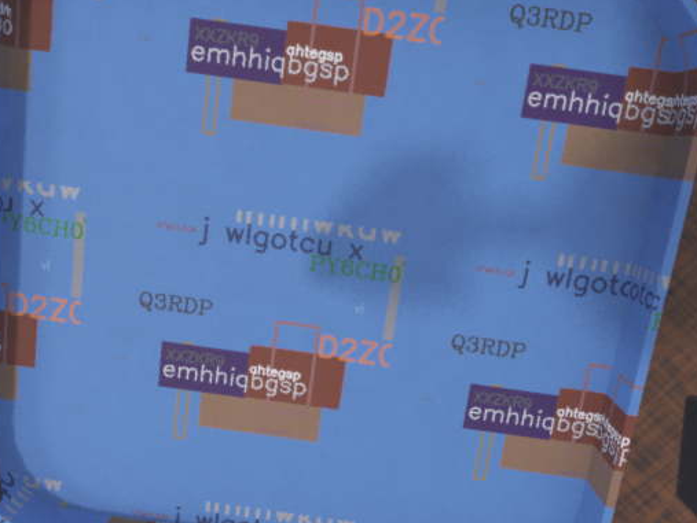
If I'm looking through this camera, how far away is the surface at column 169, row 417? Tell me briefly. About 20.1 centimetres.
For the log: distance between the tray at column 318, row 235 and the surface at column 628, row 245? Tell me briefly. Somewhere around 9.8 centimetres.
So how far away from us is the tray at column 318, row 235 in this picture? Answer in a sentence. Its depth is about 18.8 centimetres.
